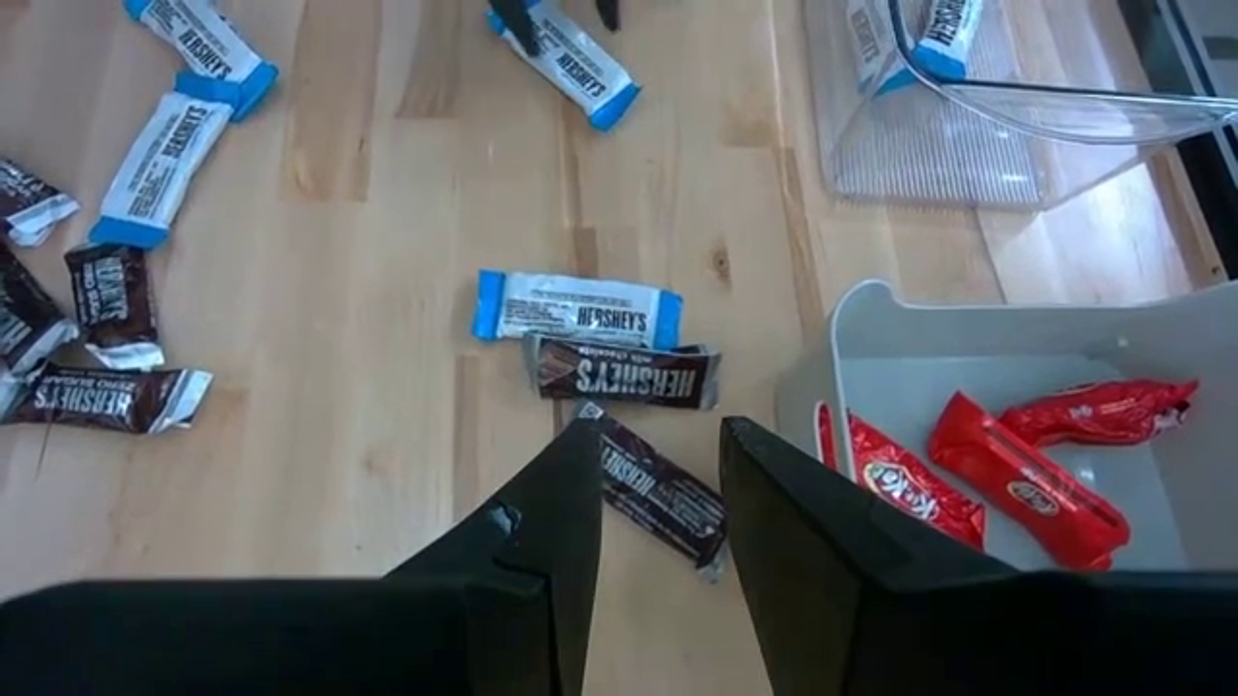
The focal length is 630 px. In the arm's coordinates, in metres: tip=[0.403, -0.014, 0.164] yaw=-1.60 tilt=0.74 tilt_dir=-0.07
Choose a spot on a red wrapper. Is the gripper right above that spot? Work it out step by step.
Red wrapper: at (1076, 524)
Where the gripper would land: (623, 538)
Error right in the image ≈ 0.186 m
Error up in the image ≈ 0.004 m
Image right, in the arm's axes = (cos(yaw), sin(yaw)) = (cos(-1.60), sin(-1.60)) = (-0.029, -1.000)
Image up, in the arm's axes = (-sin(yaw), cos(yaw)) = (1.000, -0.029)
Move = error right × image right + error up × image up = 0.186 × (-0.029, -1.000) + 0.004 × (1.000, -0.029) = (-0.001, -0.186) m
Goal = tip + move = (0.403, -0.014) + (-0.001, -0.186) = (0.402, -0.200) m
Distance to move = √((-0.001)² + (-0.186)²) = 0.186 m
Lined up (within 0.02 m)? 0.186 ≥ 0.02, so no
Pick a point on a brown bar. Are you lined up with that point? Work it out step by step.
Brown bar: at (577, 368)
Where the gripper would land: (623, 538)
Error right in the image ≈ -0.021 m
Error up in the image ≈ 0.068 m
Image right, in the arm's axes = (cos(yaw), sin(yaw)) = (cos(-1.60), sin(-1.60)) = (-0.029, -1.000)
Image up, in the arm's axes = (-sin(yaw), cos(yaw)) = (1.000, -0.029)
Move = error right × image right + error up × image up = -0.021 × (-0.029, -1.000) + 0.068 × (1.000, -0.029) = (0.069, 0.019) m
Goal = tip + move = (0.403, -0.014) + (0.069, 0.019) = (0.472, 0.005) m
Distance to move = √(0.069² + 0.019²) = 0.072 m
Lined up (within 0.02 m)? 0.072 ≥ 0.02, so no
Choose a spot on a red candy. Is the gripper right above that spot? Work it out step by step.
Red candy: at (1115, 412)
Where the gripper would land: (623, 538)
Error right in the image ≈ 0.214 m
Error up in the image ≈ 0.051 m
Image right, in the arm's axes = (cos(yaw), sin(yaw)) = (cos(-1.60), sin(-1.60)) = (-0.029, -1.000)
Image up, in the arm's axes = (-sin(yaw), cos(yaw)) = (1.000, -0.029)
Move = error right × image right + error up × image up = 0.214 × (-0.029, -1.000) + 0.051 × (1.000, -0.029) = (0.045, -0.215) m
Goal = tip + move = (0.403, -0.014) + (0.045, -0.215) = (0.448, -0.229) m
Distance to move = √(0.045² + (-0.215)²) = 0.220 m
Lined up (within 0.02 m)? 0.220 ≥ 0.02, so no
